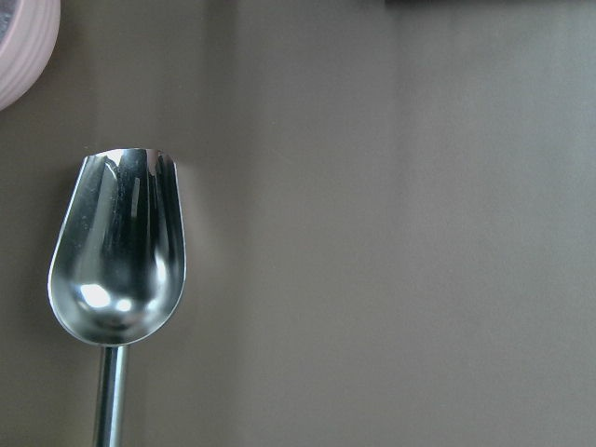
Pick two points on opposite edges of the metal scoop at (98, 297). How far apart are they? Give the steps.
Real size ~ 9.1 cm
Edge pixels: (47, 297), (181, 297)
Apparent size = 181 - 47 = 134 px
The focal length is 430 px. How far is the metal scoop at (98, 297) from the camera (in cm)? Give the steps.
Depth = focal length * real size / apparent size = 430 * 9.1 / 134 = 29.2 cm
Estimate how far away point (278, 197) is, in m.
0.340
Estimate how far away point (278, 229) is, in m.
0.341
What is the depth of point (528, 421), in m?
0.338
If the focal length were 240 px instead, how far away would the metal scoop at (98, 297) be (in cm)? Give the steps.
Depth = focal length * real size / apparent size = 240 * 9.1 / 134 = 16.3 cm
